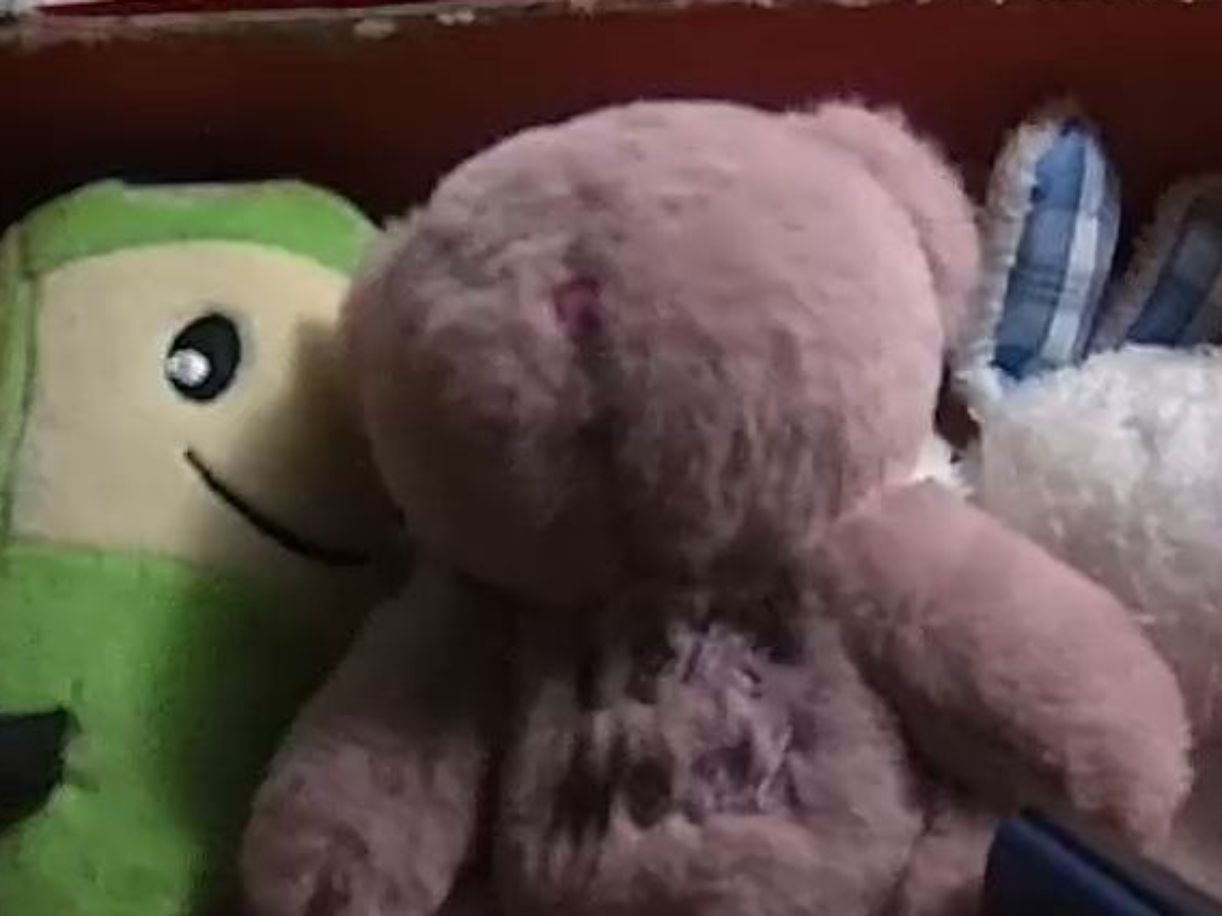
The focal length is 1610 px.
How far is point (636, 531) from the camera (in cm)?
15.6
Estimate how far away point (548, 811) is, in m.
0.16
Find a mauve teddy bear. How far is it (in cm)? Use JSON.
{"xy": [643, 805], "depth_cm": 15.8}
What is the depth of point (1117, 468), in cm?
19.7
